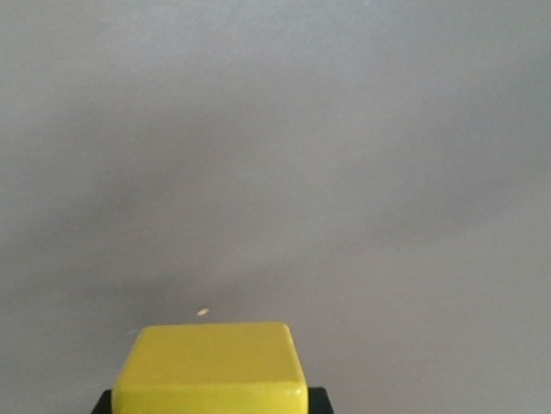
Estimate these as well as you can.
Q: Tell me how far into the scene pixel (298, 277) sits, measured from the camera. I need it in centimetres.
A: 31.1 centimetres
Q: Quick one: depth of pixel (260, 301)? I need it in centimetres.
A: 31.3 centimetres
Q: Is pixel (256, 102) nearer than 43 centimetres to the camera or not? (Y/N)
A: Y
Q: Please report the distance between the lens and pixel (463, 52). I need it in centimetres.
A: 28.2 centimetres
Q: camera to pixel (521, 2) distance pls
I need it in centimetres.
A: 27.8 centimetres
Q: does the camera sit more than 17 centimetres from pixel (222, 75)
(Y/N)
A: Y
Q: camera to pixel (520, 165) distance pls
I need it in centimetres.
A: 30.3 centimetres
